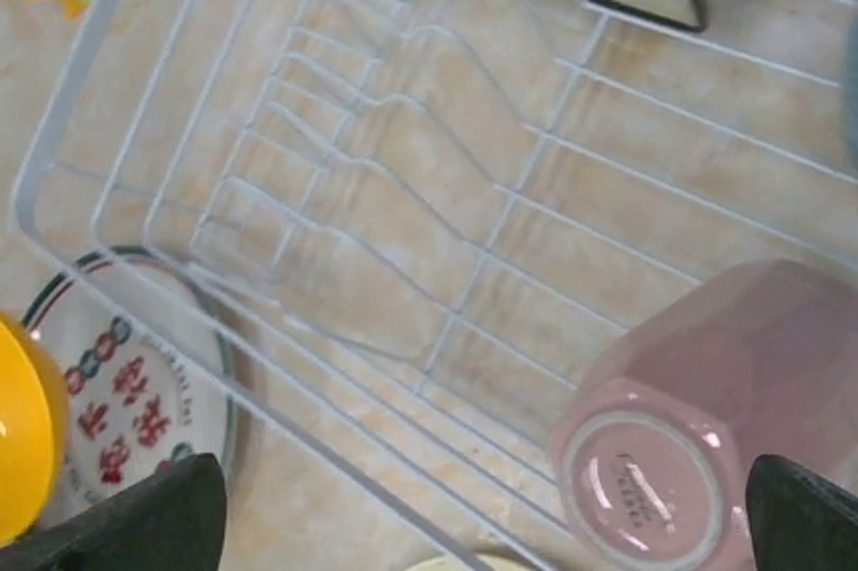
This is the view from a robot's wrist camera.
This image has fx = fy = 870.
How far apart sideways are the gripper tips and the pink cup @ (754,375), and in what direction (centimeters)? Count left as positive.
-7.0
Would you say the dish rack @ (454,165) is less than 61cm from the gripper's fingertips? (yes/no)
yes
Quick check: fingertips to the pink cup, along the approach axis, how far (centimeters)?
6.4
